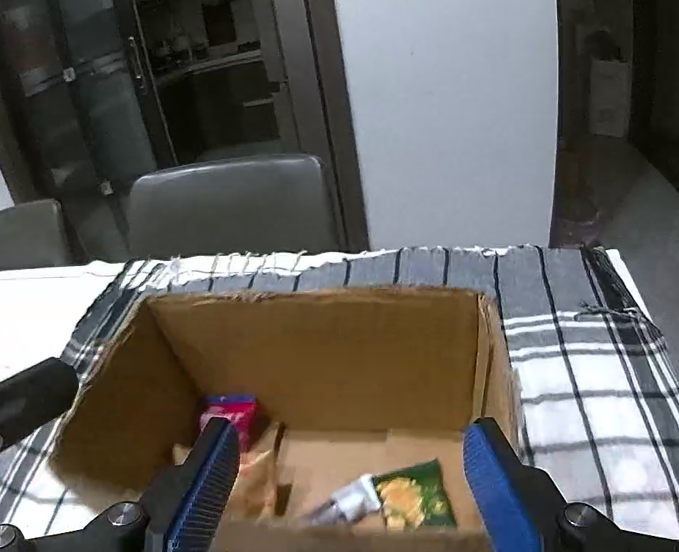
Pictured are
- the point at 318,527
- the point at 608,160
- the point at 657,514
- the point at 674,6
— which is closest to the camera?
the point at 318,527

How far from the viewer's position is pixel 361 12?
1.07m

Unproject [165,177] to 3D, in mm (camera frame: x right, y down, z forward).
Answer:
(-288, -167, 701)

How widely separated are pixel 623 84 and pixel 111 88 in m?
3.16

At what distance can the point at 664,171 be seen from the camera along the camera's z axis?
2.27 metres

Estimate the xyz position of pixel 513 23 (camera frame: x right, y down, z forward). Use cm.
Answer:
(45.4, -67.8, 100.5)

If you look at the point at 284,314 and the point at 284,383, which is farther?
the point at 284,383

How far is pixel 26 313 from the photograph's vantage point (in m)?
0.63

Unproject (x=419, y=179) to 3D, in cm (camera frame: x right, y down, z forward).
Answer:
(24.2, -29.4, 134.3)

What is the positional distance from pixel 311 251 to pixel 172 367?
0.35 metres

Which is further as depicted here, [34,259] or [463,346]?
[34,259]

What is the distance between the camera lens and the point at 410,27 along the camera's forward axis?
107.4cm

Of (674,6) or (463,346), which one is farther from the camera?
(674,6)

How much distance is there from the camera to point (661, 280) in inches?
59.51

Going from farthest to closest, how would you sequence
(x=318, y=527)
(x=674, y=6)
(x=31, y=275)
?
(x=674, y=6) > (x=31, y=275) > (x=318, y=527)

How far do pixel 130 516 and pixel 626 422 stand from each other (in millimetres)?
383

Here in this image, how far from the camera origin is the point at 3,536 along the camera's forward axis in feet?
0.19

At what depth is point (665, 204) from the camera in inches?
78.22

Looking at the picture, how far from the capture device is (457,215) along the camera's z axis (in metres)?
1.39

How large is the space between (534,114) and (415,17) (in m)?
0.43

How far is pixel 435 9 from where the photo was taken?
103.1cm

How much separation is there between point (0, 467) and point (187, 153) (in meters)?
3.24

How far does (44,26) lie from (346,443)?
187.0 centimetres
